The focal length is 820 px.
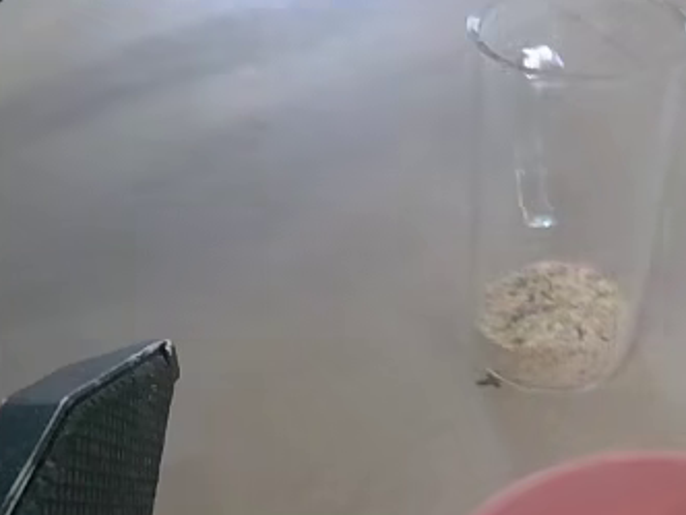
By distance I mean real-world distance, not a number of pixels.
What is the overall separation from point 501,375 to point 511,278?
4.0 centimetres

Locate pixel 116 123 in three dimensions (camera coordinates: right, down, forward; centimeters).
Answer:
(-13.1, -7.8, 48.7)

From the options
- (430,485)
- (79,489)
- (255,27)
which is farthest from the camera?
(255,27)

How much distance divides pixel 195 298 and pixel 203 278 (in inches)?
0.55

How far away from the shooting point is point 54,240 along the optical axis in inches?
15.89

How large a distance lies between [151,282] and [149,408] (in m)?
0.285

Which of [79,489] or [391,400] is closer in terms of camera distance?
[79,489]

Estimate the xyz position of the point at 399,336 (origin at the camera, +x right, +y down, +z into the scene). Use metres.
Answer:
(0.023, 0.032, 0.326)

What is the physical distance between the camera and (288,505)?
271mm

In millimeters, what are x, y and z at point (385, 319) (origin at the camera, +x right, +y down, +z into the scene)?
(18, 26, 334)

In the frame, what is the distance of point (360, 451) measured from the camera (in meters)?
0.284

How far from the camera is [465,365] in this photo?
1.017 feet

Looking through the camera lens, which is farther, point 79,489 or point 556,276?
point 556,276

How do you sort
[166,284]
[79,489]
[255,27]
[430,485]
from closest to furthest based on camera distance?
[79,489] → [430,485] → [166,284] → [255,27]

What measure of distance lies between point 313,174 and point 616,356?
188 mm

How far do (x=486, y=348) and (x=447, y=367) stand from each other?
0.017 metres

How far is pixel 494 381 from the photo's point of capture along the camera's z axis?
30.2 centimetres

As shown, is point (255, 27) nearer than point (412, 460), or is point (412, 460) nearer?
point (412, 460)

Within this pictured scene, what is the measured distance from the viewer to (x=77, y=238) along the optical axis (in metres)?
0.403

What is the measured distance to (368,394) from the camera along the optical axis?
1.000ft

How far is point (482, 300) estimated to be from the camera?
32.0cm

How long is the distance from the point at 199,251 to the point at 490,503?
218 millimetres

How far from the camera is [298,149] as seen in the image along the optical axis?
17.37 inches
